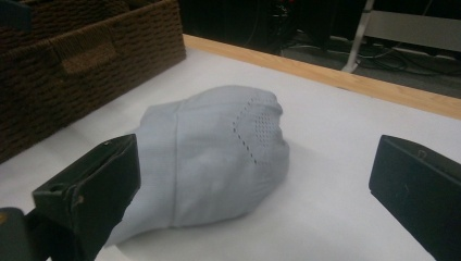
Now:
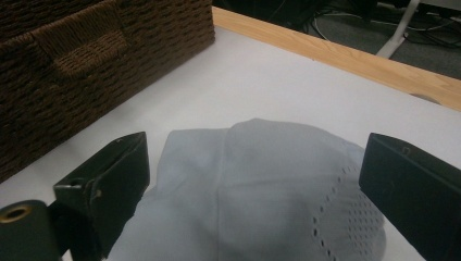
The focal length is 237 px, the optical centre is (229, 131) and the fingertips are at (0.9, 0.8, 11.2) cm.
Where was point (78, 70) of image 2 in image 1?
[79, 70]
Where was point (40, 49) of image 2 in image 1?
[54, 52]
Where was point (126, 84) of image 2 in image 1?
[115, 85]
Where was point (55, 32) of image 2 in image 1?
[66, 40]
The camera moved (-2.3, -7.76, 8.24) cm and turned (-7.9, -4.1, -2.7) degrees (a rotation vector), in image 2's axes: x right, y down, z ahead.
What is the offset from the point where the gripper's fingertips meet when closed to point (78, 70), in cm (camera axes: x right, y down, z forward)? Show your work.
Match in image 1: (79, 70)
Lens distortion: small
Without the rotation = (79, 70) rotated by (7.9, 4.1, 2.7) degrees = (99, 30)
Disparity in y = 30 - 70 = -40 px
Pixels from centre = 30 - 131 = -101 px
Depth = (focal length * move down - pixels from centre * move ahead) / disparity = (237 * (-7.76) - (-101) * 8.24) / (-40) = (-1839.12 - (-832.24)) / (-40) = -1006.88 / (-40) = 25.2 cm
Right of the camera: about -16.2 cm
Down from the camera: about -6.6 cm
From the fingertips = (right, down, depth) - fingertips = (-16.2, -6.6, 25.2) - (0.9, 0.8, 11.2) = (-17.1, -7.4, 14.0) cm
Between the fingers? no
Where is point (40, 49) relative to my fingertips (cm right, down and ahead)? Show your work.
Match in image 1: (54, 52)
Lens distortion: small
Without the rotation = (54, 52) rotated by (7.9, 4.1, 2.7) degrees = (74, 11)
Disparity in y = 11 - 49 = -38 px
Pixels from centre = 11 - 131 = -120 px
Depth = (focal length * move down - pixels from centre * move ahead) / disparity = (237 * (-7.76) - (-120) * 8.24) / (-38) = (-1839.12 - (-988.8)) / (-38) = -850.32 / (-38) = 22.4 cm
Right of the camera: about -18.1 cm
Down from the camera: about -7.8 cm
From the fingertips = (right, down, depth) - fingertips = (-18.1, -7.8, 22.4) - (0.9, 0.8, 11.2) = (-19.0, -8.6, 11.2) cm
Between the fingers? no
